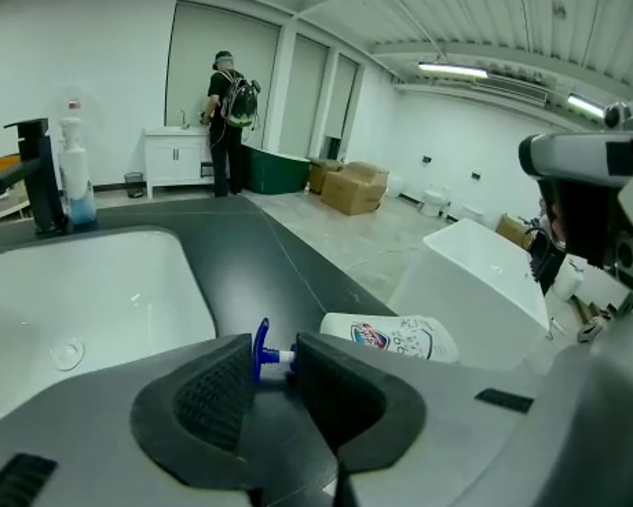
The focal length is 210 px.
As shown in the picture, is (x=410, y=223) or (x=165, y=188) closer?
(x=165, y=188)

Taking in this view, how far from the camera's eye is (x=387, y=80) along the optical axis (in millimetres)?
3967

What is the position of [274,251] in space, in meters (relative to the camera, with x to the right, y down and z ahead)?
(-0.062, -0.003, 0.305)

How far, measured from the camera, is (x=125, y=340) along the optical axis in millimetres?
140

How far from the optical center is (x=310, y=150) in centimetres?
384.2

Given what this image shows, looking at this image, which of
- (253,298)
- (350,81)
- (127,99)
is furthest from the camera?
(350,81)

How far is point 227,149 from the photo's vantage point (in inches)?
84.41

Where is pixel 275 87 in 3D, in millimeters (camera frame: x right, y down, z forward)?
(-556, -2677, 2705)

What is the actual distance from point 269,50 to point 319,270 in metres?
3.951

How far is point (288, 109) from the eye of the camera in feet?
10.215

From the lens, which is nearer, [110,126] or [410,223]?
[110,126]

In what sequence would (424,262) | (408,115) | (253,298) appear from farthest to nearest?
(408,115) > (424,262) > (253,298)

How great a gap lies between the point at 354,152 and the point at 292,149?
160.5 centimetres

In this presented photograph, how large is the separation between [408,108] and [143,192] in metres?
5.797

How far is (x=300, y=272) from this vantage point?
0.279m

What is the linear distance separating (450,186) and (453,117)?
5.010ft

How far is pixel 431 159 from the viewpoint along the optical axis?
4377 mm

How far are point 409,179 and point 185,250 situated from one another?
18.118ft

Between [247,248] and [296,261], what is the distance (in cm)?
7.5

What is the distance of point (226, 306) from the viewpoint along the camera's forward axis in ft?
0.656

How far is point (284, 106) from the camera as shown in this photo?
2.957 m

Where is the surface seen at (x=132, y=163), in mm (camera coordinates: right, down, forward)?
(-2393, -1178, 1920)

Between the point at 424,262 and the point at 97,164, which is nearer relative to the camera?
the point at 424,262
